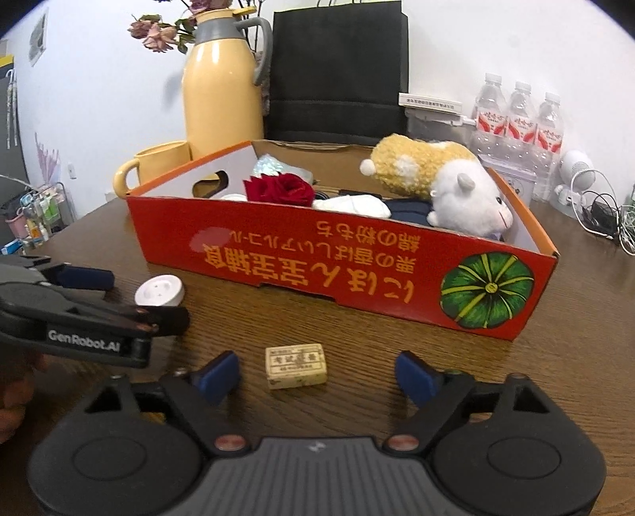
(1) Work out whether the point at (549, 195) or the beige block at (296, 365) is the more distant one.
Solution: the point at (549, 195)
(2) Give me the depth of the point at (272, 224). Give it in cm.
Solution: ~17.6 cm
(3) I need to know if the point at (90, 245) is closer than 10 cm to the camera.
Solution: no
